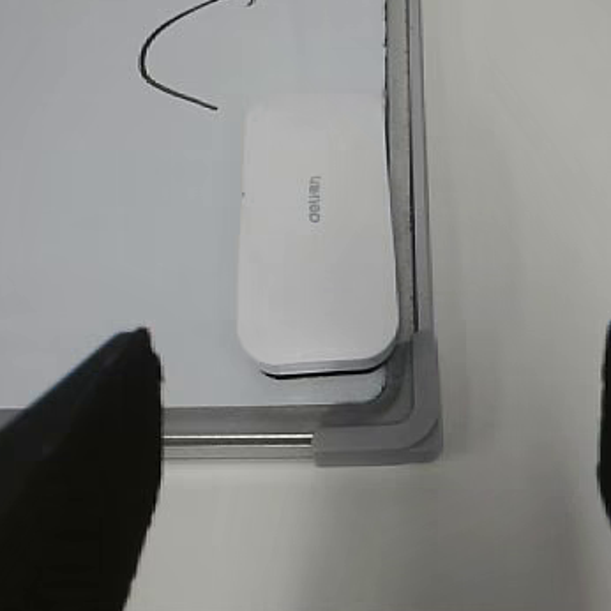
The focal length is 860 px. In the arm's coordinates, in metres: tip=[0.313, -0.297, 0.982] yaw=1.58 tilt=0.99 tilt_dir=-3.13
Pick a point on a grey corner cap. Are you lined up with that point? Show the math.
Grey corner cap: at (407, 437)
Going straight down, the gripper lands at: (371, 604)
Gap right in the image ≈ 0.014 m
Gap up in the image ≈ 0.054 m
Image right, in the arm's axes = (cos(yaw), sin(yaw)) = (cos(1.58), sin(1.58)) = (-0.009, 1.000)
Image up, in the arm's axes = (-sin(yaw), cos(yaw)) = (-1.000, -0.009)
Move = gap right × image right + gap up × image up = 0.014 × (-0.009, 1.000) + 0.054 × (-1.000, -0.009) = (-0.054, 0.014) m
Target = tip + move = (0.313, -0.297) + (-0.054, 0.014) = (0.259, -0.283) m
Length of the move = √((-0.054)² + 0.014²) = 0.056 m
Lined up (within 0.02 m)? 0.056 ≥ 0.02, so no
